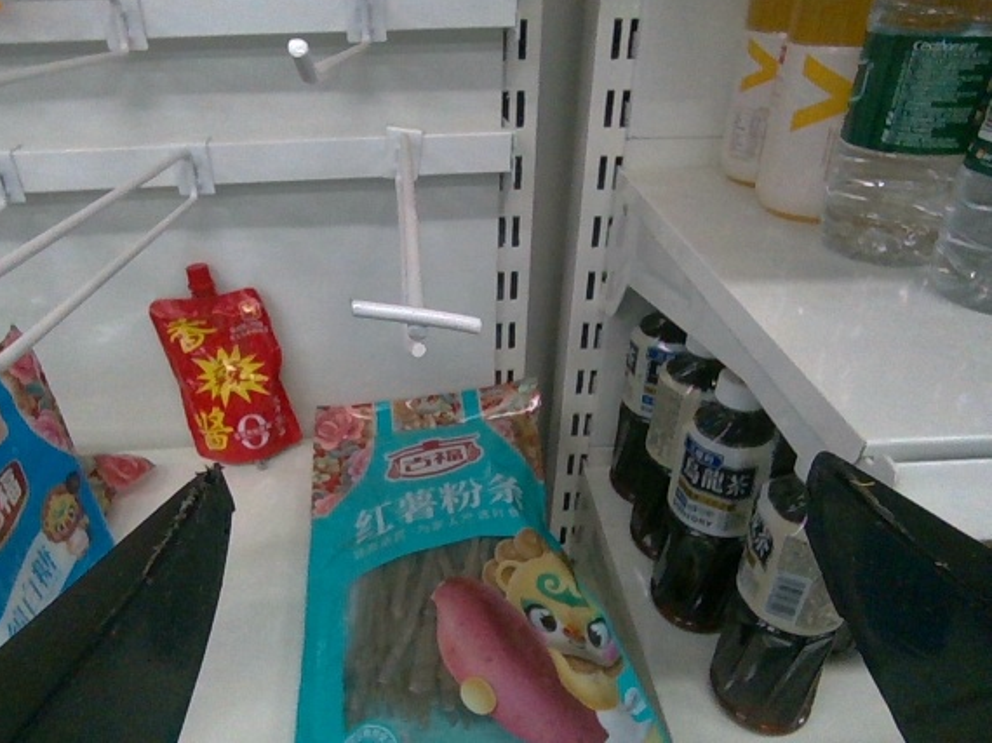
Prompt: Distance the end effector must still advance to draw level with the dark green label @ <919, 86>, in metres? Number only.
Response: 0.268

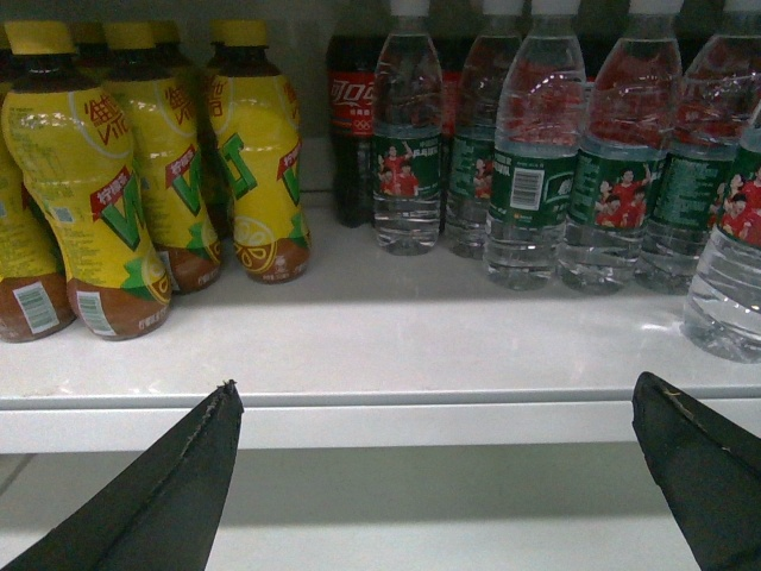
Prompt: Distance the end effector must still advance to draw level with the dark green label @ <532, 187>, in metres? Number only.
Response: 0.275

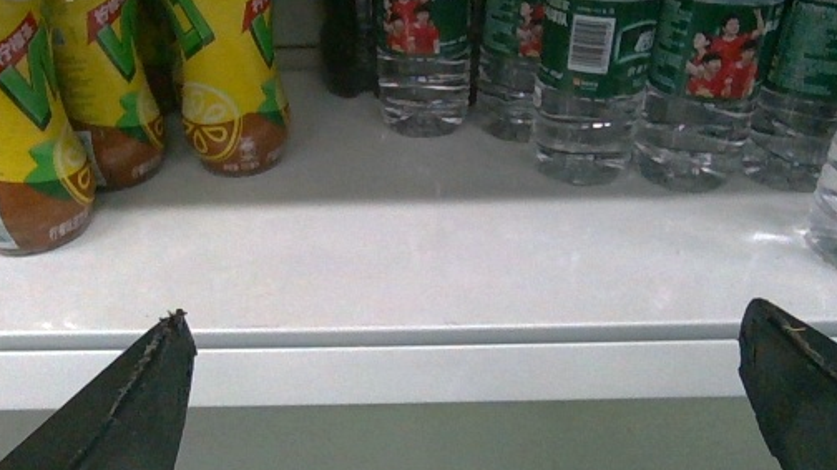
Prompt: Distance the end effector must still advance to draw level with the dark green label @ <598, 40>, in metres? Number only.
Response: 0.276

